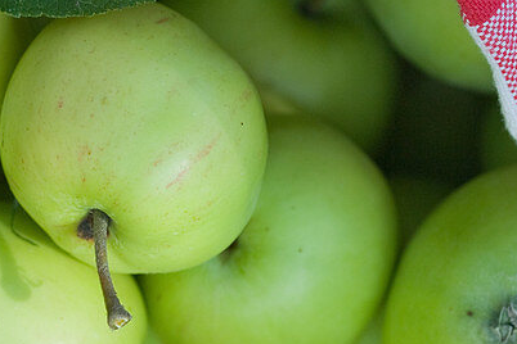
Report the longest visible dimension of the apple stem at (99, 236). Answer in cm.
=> 2.5
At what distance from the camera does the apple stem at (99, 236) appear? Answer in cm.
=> 31.6
